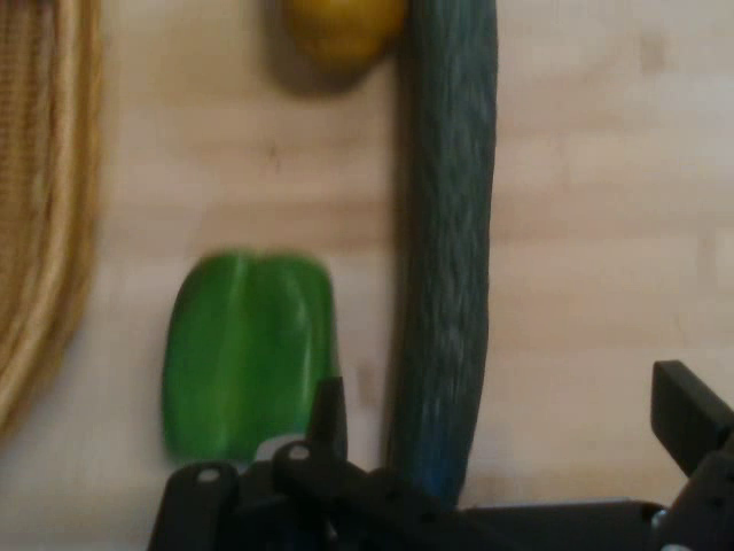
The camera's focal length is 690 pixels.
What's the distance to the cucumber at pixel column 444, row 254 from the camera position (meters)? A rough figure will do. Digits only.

0.27

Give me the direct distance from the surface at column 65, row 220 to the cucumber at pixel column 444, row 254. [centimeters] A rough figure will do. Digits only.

16

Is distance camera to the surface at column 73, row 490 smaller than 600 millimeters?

yes

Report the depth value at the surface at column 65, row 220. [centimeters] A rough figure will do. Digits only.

29

